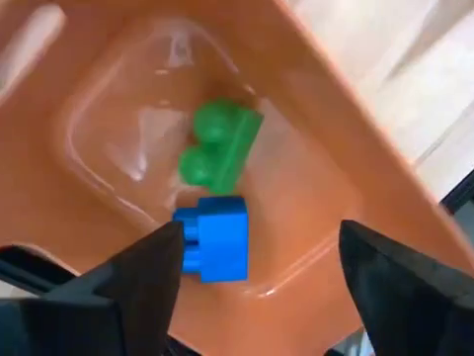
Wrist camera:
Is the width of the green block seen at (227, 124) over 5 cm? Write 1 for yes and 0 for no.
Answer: 0
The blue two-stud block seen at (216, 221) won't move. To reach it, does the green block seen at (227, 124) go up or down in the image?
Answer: down
